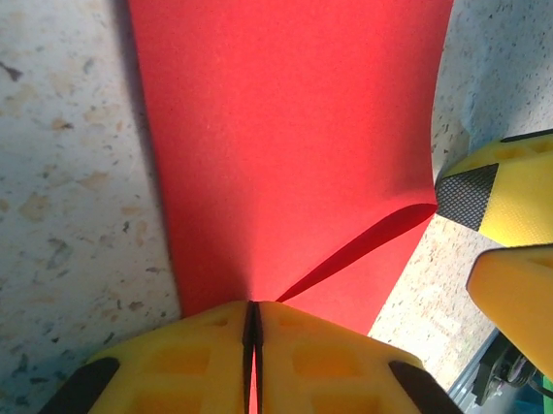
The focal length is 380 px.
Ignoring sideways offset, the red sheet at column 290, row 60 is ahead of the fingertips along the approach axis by 1.1 cm.
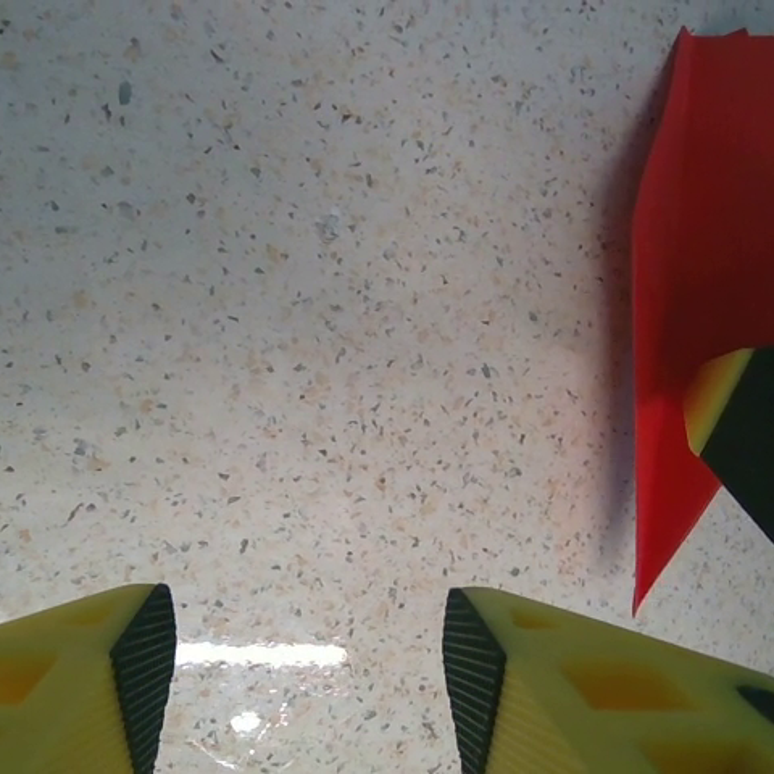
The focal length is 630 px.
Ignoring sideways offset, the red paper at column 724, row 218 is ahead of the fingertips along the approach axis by 16.8 cm.
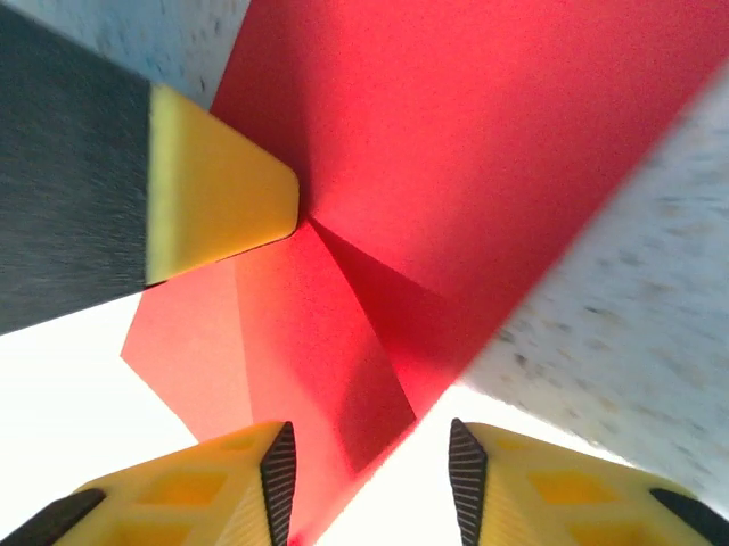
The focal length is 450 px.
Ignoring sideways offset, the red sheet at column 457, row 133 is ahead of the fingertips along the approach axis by 3.1 cm.
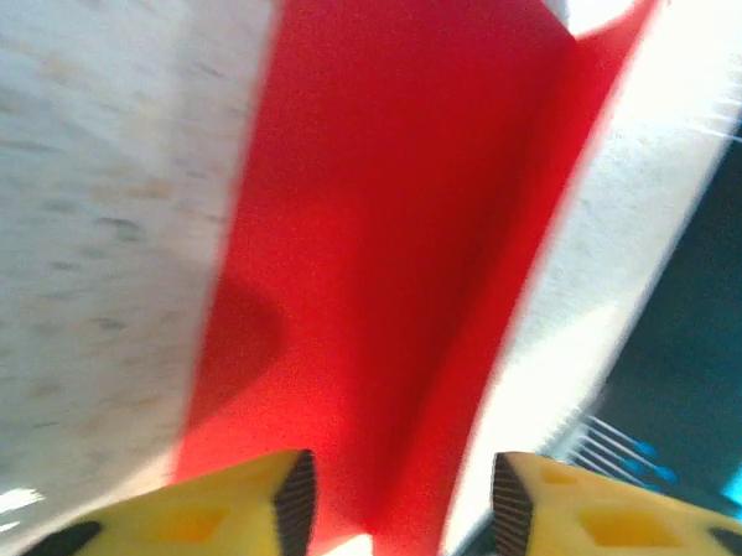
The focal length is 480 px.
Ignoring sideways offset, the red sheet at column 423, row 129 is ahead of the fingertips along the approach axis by 4.7 cm.
